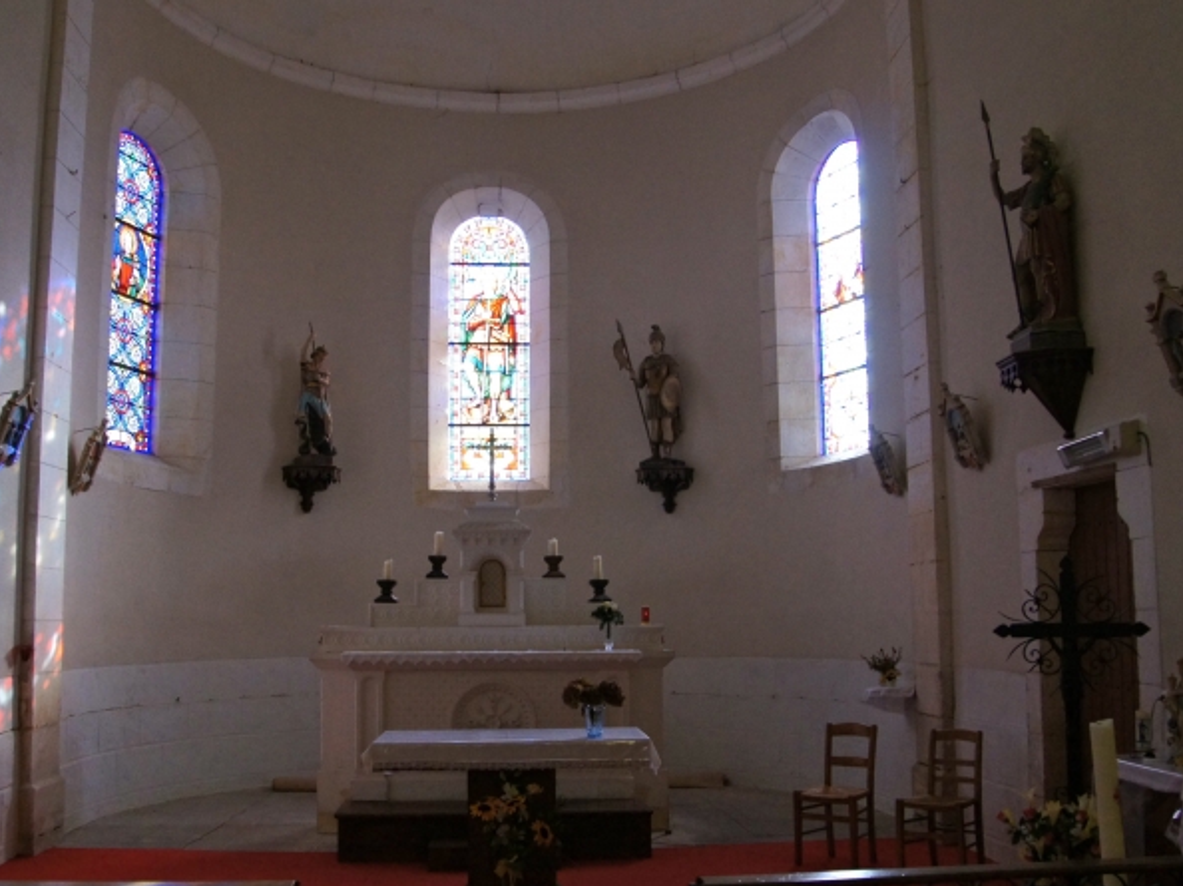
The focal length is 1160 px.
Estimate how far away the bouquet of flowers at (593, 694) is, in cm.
704.3
